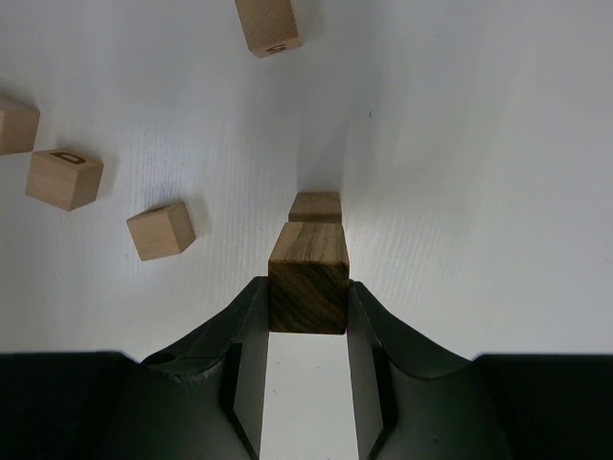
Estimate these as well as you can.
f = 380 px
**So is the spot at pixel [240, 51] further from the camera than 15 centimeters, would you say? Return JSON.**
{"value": true}

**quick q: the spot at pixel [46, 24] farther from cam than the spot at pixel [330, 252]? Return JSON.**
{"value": true}

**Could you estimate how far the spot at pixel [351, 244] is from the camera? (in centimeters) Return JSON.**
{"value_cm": 27.4}

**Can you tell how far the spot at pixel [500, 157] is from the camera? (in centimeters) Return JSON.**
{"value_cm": 25.2}

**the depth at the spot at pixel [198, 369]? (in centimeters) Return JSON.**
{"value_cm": 6.2}

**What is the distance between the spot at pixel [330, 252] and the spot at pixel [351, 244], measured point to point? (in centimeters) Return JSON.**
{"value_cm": 13.1}

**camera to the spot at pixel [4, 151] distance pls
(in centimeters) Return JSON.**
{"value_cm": 23.8}

